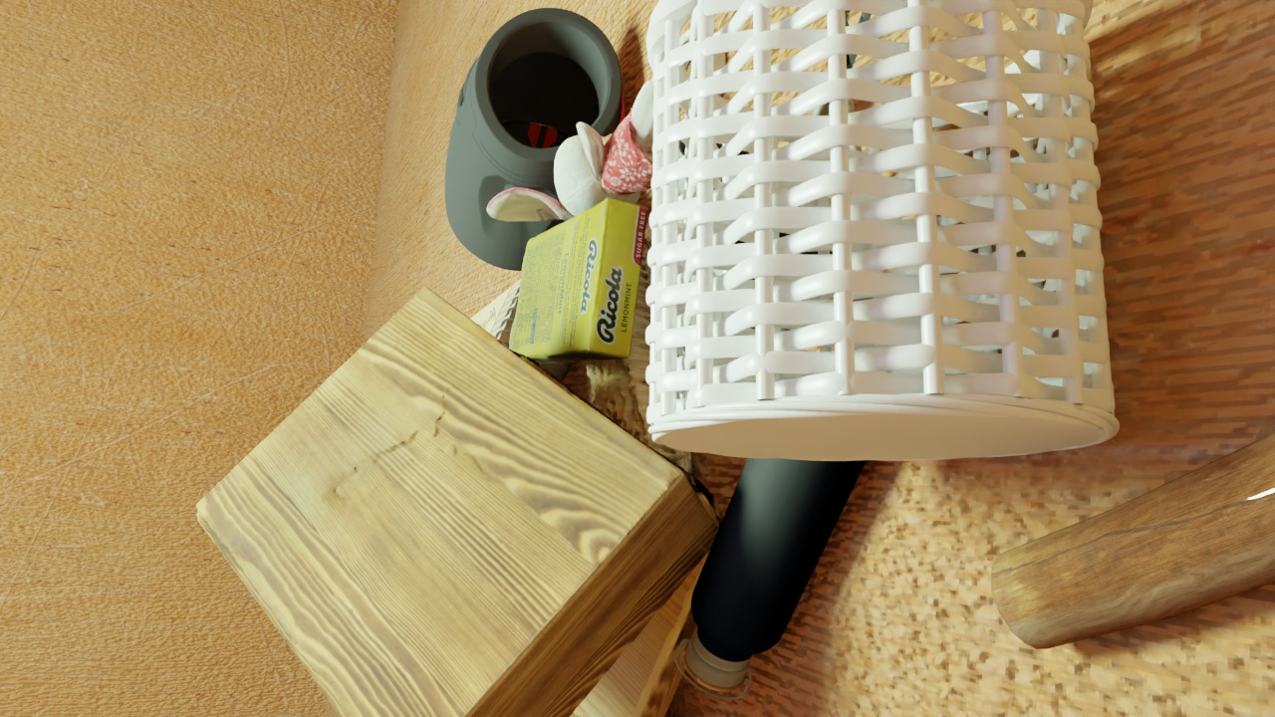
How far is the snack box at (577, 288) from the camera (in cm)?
76.9
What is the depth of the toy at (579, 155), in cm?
77.4
